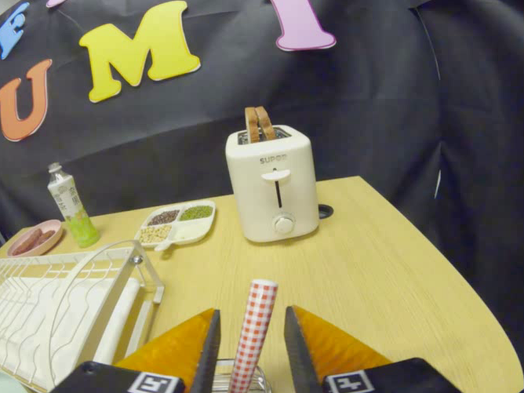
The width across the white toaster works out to 111 millimeters.
